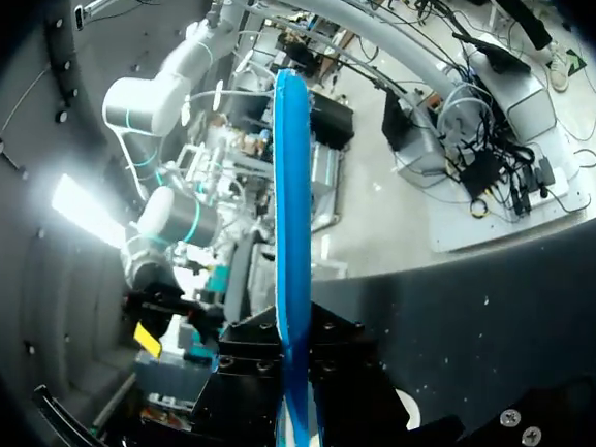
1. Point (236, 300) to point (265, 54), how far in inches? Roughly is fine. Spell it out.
two hundred ten inches
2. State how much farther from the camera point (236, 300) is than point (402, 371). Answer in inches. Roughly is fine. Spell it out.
fifty inches
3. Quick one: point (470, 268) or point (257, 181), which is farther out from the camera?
point (257, 181)
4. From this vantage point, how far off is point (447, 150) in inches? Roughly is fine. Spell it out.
twenty-eight inches
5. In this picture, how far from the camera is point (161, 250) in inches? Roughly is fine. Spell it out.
fifteen inches
